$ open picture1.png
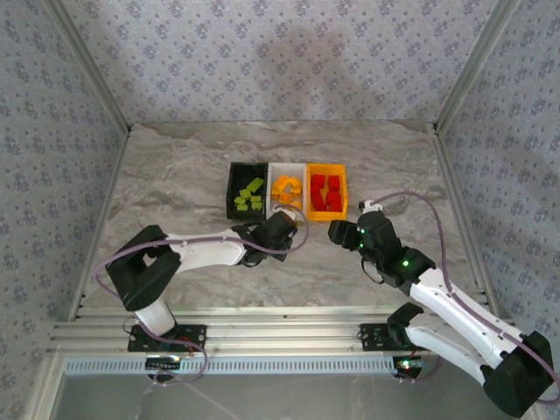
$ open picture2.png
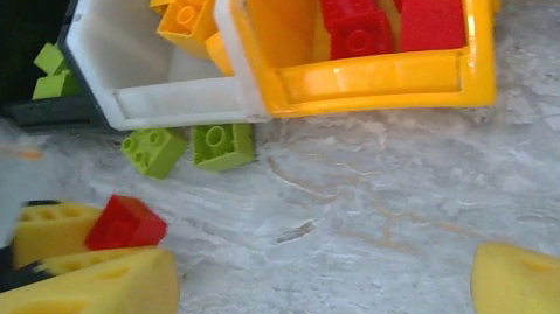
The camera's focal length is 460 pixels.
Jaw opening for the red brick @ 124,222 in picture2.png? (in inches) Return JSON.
{"value_in": 1.4}
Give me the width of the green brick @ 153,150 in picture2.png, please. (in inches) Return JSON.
{"value_in": 1.4}
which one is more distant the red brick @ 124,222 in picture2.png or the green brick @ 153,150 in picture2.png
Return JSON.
{"value": "green brick"}
